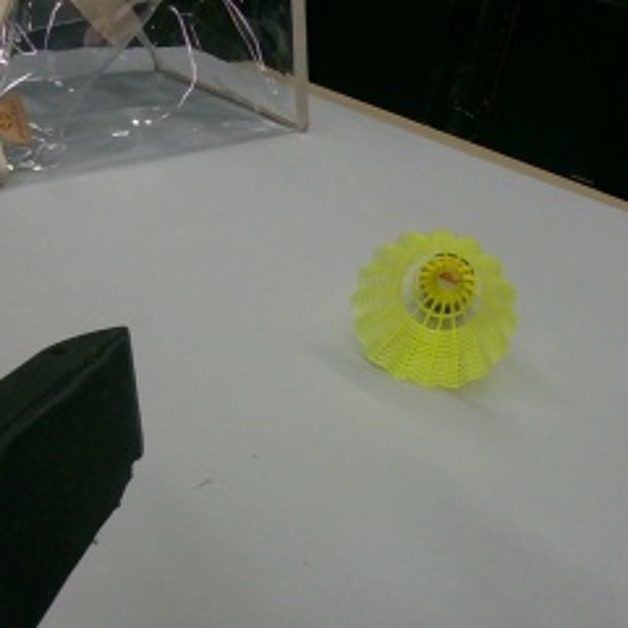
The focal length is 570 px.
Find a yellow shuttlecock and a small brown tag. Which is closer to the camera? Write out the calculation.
Yellow shuttlecock: pixel (433, 296), depth ≈ 25.7 cm
Small brown tag: pixel (9, 111), depth ≈ 33.8 cm
Comparison: 25.7 < 33.8
Closer: yellow shuttlecock
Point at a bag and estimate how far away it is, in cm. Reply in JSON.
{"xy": [40, 85], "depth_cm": 40.3}
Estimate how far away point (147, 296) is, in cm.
25.9
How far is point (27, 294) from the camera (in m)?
0.247
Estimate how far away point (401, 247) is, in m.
0.229
